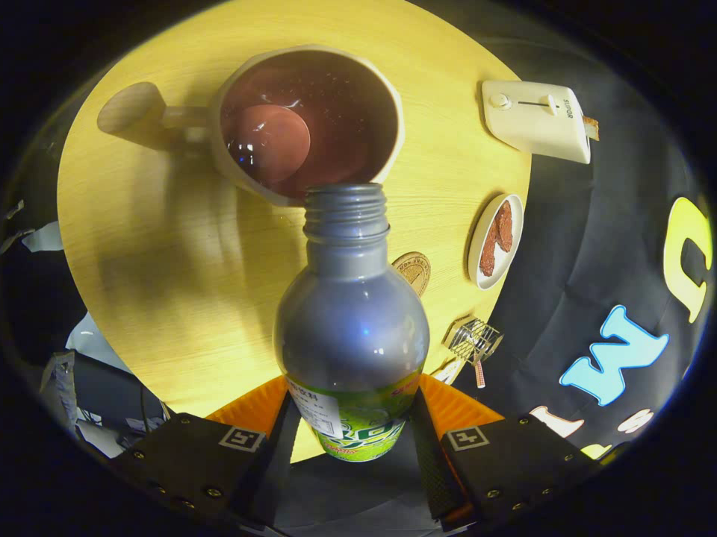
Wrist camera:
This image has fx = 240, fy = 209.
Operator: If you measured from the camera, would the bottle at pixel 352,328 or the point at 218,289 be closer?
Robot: The bottle at pixel 352,328 sits closer.
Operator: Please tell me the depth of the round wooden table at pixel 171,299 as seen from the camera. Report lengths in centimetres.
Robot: Depth: 17.4 centimetres.
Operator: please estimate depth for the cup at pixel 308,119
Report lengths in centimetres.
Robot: About 16.2 centimetres.
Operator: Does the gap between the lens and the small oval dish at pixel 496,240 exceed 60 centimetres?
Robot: No
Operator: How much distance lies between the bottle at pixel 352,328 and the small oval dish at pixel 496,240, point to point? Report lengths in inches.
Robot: ~17.5 inches
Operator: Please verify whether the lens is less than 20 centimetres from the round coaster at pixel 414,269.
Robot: No
